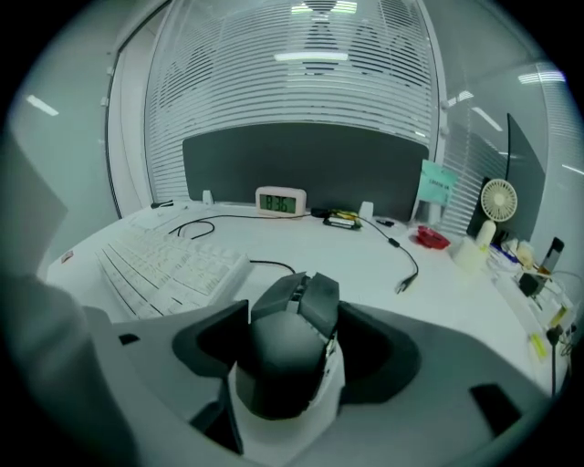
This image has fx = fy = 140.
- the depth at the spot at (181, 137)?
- 0.406 metres
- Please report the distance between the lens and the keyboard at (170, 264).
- 0.137 metres
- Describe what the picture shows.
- A fisheye view over a dark gripper shows a white desk with a keyboard, a digital clock, cables, a small fan and assorted items in front of a dark panel and a window with blinds.
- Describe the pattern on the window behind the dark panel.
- The window has horizontal stripes formed by the slats of its blinds.
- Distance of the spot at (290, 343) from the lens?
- 0.078 metres
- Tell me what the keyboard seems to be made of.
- White plastic
